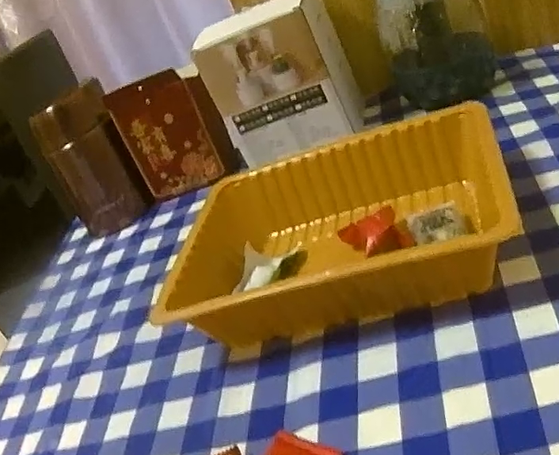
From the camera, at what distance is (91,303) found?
64.4cm

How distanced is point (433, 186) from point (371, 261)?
0.189 metres

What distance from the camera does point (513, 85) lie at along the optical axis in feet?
2.168

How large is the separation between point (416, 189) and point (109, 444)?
1.137 ft

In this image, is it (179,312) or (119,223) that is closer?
(179,312)

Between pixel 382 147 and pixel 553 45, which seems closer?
pixel 382 147

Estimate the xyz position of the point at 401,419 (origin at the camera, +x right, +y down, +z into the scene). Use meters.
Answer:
(0.072, 0.114, 0.335)

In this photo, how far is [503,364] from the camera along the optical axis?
1.099 ft

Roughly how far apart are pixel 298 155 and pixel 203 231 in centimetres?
11.6

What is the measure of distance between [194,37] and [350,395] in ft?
4.684

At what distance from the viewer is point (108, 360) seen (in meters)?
0.535

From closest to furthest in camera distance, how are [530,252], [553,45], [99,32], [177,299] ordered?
[530,252] < [177,299] < [553,45] < [99,32]

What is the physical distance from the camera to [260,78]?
0.643 meters

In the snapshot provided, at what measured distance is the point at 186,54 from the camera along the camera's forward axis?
64.80 inches

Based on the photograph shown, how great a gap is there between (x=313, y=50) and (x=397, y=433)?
0.427 m

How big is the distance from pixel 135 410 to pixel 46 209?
2.096 feet

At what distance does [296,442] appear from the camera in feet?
1.110

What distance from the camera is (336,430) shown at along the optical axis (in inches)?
13.78

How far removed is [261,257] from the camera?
535 millimetres

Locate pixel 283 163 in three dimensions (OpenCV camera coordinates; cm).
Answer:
(0.3, -6.1, 56.6)

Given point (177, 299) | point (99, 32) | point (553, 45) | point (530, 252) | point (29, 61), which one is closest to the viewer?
point (530, 252)

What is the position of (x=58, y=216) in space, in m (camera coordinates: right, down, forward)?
(-0.391, -0.033, 1.001)

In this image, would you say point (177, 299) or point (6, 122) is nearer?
point (177, 299)
